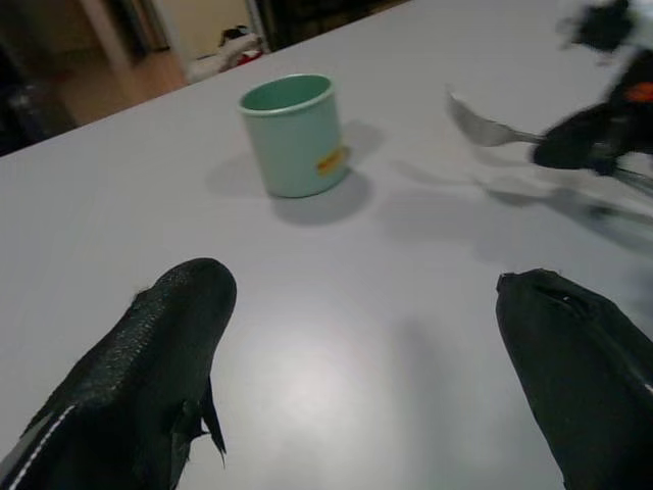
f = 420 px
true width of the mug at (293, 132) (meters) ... 0.072
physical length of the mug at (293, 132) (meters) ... 0.106
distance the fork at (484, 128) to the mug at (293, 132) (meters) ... 0.142
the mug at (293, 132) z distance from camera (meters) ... 0.306
